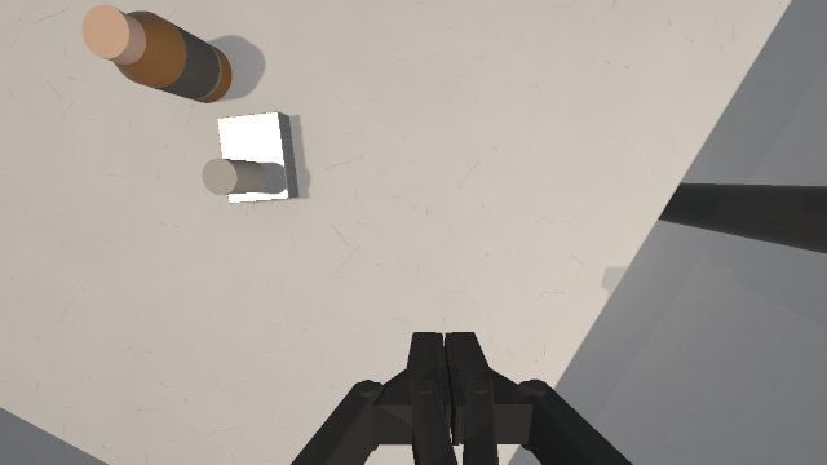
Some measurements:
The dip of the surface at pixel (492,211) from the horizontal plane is 0°.
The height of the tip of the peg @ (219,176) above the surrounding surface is 1.7 inches.
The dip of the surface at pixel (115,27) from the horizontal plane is 0°.
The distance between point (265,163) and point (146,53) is 3.9 inches.
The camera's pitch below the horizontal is 81°.
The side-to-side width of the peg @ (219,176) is 1.0 inches.
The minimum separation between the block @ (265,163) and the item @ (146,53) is 0.8 inches.
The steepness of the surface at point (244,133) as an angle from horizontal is 0°.
